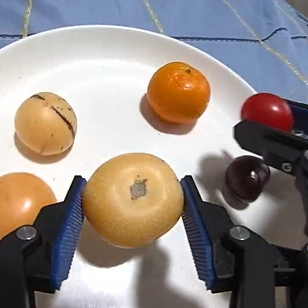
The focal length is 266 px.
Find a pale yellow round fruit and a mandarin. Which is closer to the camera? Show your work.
Pale yellow round fruit: pixel (134, 205), depth ~ 9.9 cm
Mandarin: pixel (178, 92), depth ~ 18.0 cm
Compare the depths: 9.9 < 18.0
Closer: pale yellow round fruit
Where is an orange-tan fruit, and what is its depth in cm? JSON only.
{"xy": [15, 206], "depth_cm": 11.6}
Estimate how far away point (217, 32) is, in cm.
33.0
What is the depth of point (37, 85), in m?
0.19
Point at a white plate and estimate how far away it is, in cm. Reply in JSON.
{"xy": [93, 54], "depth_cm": 21.7}
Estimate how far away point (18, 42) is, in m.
0.19
